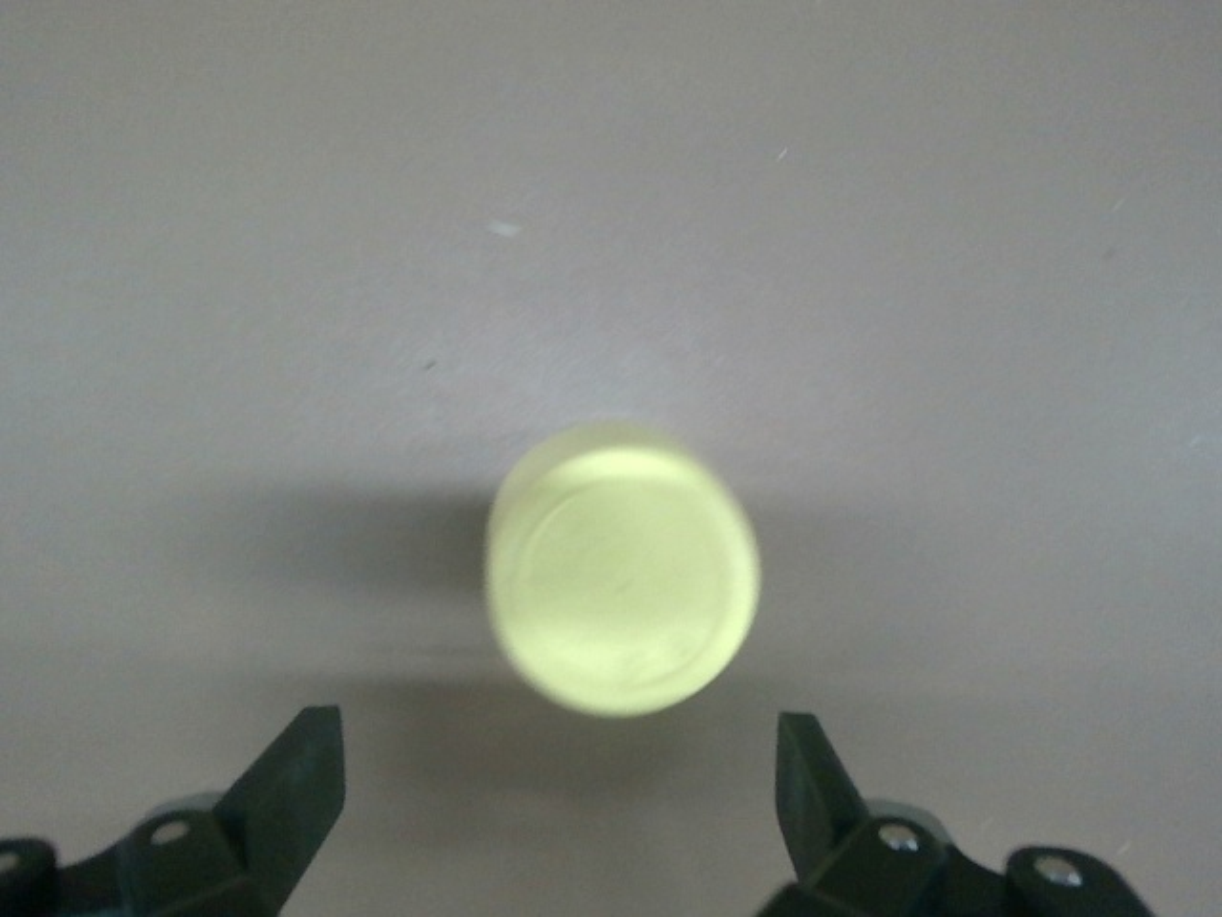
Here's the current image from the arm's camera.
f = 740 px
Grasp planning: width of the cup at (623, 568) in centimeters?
~6 centimeters
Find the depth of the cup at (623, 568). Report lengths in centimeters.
~15 centimeters
